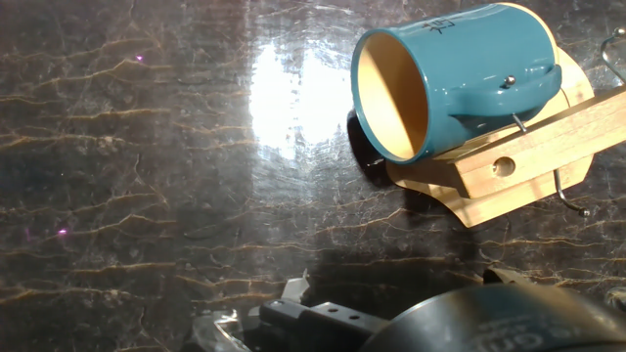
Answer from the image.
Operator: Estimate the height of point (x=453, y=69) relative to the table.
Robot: 0.191 metres
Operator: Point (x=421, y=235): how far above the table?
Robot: 0.000 metres
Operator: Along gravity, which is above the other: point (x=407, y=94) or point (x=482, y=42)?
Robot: Point (x=482, y=42)
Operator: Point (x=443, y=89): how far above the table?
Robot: 0.194 metres
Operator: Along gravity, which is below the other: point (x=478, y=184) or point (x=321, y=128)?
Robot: Point (x=321, y=128)
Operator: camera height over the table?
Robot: 0.423 metres
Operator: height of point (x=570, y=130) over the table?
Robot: 0.223 metres
